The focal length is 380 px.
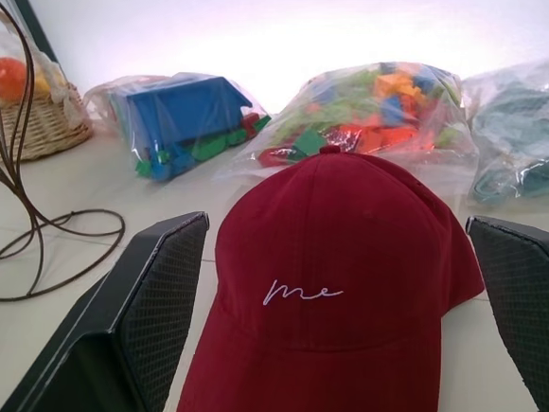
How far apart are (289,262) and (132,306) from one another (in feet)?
0.371

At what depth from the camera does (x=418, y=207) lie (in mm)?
178

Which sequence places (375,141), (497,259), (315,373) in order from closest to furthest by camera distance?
(497,259) → (315,373) → (375,141)

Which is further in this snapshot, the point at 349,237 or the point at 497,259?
the point at 349,237

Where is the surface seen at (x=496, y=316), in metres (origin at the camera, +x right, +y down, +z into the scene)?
(0.054, 0.027, 0.089)

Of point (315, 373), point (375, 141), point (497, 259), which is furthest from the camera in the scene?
point (375, 141)

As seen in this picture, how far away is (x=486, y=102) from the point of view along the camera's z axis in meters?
0.403

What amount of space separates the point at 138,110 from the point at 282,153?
21.8 cm

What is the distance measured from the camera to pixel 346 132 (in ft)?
1.162

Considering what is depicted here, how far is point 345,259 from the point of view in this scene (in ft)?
0.546

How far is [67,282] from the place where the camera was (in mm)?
339

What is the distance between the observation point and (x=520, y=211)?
12.02 inches

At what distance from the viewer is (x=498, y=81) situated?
425 mm

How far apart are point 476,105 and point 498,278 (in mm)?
389

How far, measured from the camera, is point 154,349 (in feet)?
0.223

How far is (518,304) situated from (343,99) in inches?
13.75

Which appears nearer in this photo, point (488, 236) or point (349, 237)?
point (488, 236)

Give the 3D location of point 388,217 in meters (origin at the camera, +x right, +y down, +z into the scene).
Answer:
(0.052, 0.005, 0.169)

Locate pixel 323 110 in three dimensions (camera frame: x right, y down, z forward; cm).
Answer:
(5.1, -10.1, 39.1)

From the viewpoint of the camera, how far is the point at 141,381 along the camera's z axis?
64 millimetres

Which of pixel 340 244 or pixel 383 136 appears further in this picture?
pixel 383 136

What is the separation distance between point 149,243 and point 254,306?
0.111 m
